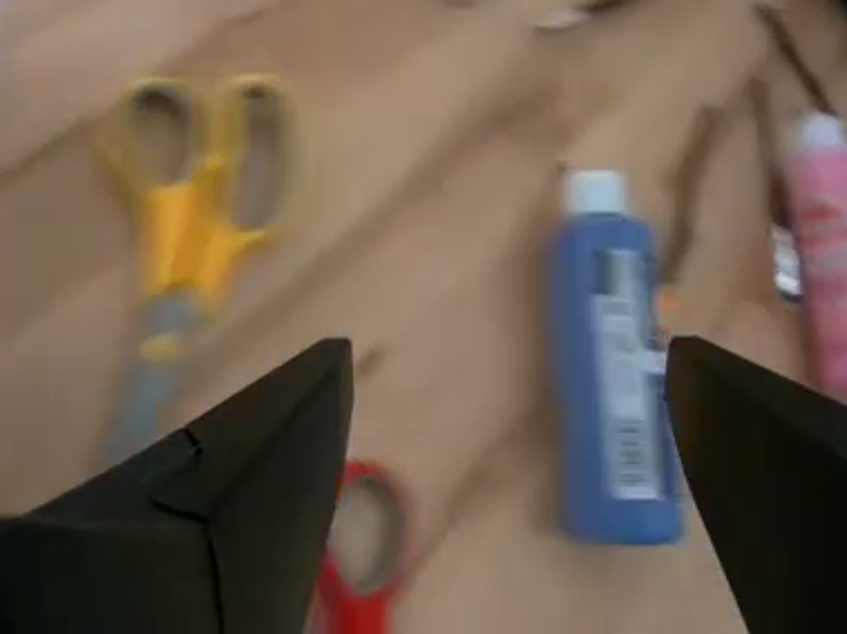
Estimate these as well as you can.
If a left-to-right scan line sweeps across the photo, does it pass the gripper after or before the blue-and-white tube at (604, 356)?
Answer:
before
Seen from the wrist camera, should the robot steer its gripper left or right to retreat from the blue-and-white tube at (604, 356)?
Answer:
left
